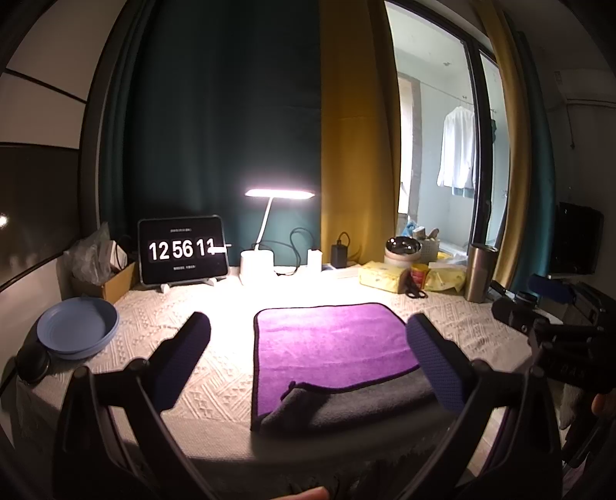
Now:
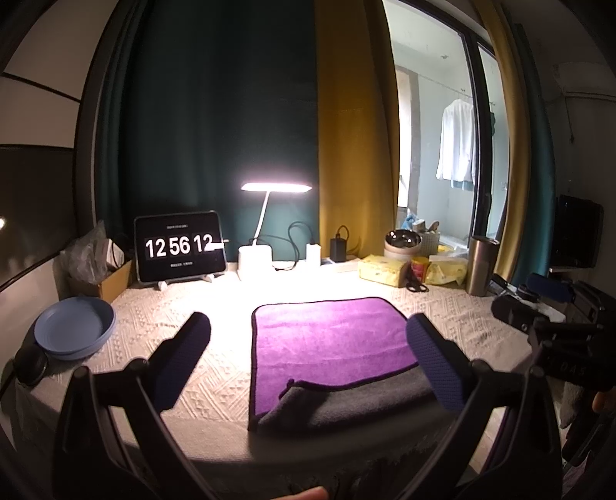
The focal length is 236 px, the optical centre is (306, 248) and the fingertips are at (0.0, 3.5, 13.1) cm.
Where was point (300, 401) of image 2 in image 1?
[301, 403]
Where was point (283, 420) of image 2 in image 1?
[285, 420]
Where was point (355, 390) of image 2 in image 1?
[355, 392]
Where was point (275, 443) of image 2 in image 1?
[277, 443]
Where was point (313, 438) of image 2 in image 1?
[314, 439]
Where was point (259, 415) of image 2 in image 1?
[261, 416]
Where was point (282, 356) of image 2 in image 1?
[283, 359]
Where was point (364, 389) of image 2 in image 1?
[363, 392]
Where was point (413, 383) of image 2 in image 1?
[412, 386]
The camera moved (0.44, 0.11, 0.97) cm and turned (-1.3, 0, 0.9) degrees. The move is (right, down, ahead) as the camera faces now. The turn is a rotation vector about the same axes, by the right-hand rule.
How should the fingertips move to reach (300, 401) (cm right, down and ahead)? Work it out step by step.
Same point in image 1: (301, 403)
Lens distortion: too large to triangulate
Estimated depth ≈ 22.0 cm
Right of the camera ≈ -0.7 cm
Down from the camera ≈ 17.0 cm
Offset = (right, down, depth) - fingertips = (-0.7, 17.0, 22.0) - (0.0, 3.5, 13.1) = (-0.7, 13.5, 8.9) cm
If I closed now, would that point be between the fingertips? no
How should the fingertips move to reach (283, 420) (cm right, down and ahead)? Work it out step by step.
Same point in image 1: (285, 420)
Lens distortion: too large to triangulate
Estimated depth ≈ 19.8 cm
Right of the camera ≈ -2.4 cm
Down from the camera ≈ 18.1 cm
Offset = (right, down, depth) - fingertips = (-2.4, 18.1, 19.8) - (0.0, 3.5, 13.1) = (-2.4, 14.6, 6.7) cm
If I closed now, would that point be between the fingertips? no
